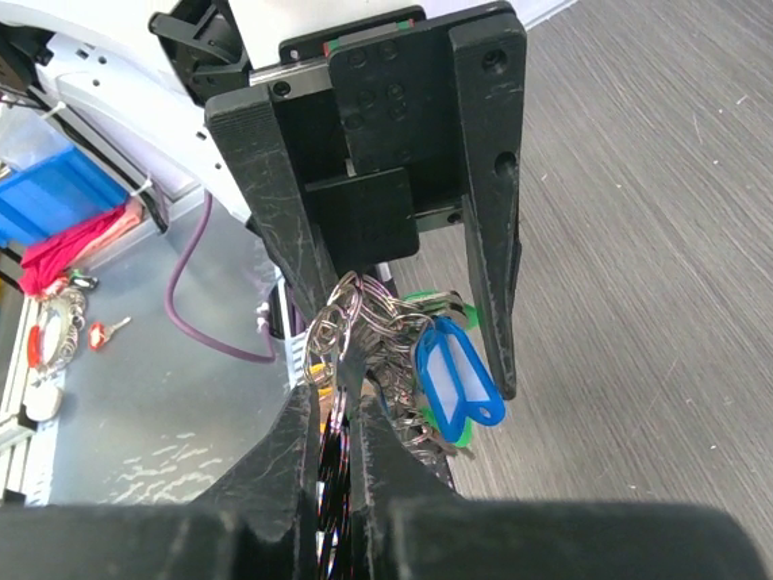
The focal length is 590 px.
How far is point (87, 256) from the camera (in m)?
0.89
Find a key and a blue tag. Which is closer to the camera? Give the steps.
Key: at (102, 331), depth ~ 77.6 cm
Blue tag: at (460, 388), depth ~ 20.4 cm
Comparison: 20.4 < 77.6
Closer to the camera: blue tag
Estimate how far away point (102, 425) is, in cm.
68.8
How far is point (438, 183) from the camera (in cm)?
22.1
